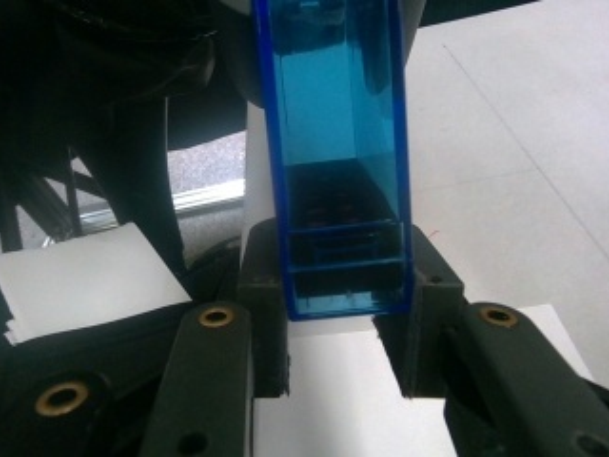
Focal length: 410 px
**depth of pixel (78, 56)**
271 millimetres.

**depth of pixel (54, 423)**
52 millimetres.

**depth of pixel (569, 115)**
298 millimetres.

**depth of pixel (451, 214)**
256 millimetres.

**depth of pixel (446, 248)**
239 millimetres.

**depth of pixel (457, 334)**
75 millimetres.

**Quick one: depth of pixel (490, 296)?**
213 millimetres.

